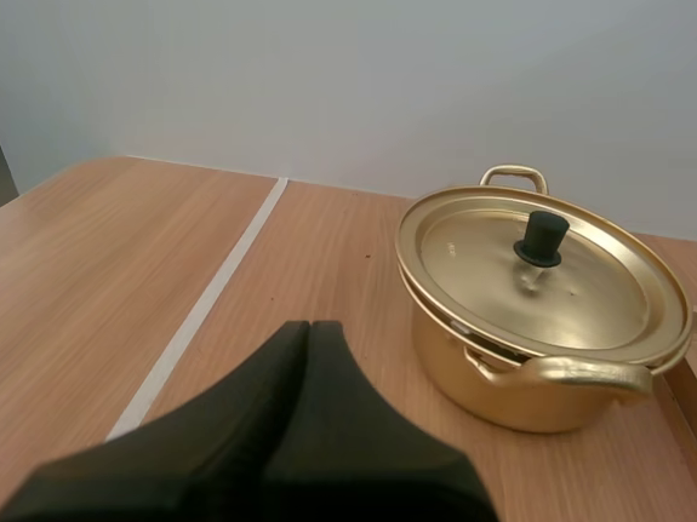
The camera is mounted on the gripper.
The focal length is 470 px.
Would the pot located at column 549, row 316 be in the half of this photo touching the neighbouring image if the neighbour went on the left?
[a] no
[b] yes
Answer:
a
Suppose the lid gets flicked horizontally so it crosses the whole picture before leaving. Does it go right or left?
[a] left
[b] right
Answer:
a
